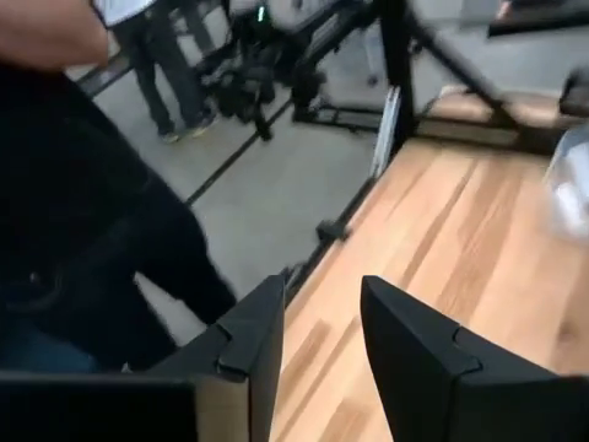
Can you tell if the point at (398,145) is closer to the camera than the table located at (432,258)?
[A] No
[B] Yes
A
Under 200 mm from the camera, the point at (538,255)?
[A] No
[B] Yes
A
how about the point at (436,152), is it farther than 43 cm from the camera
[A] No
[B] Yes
B
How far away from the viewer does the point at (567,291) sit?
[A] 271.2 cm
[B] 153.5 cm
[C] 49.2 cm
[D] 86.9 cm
C
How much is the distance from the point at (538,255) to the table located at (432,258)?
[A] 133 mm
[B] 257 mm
A
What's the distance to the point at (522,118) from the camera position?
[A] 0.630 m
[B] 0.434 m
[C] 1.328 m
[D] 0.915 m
A
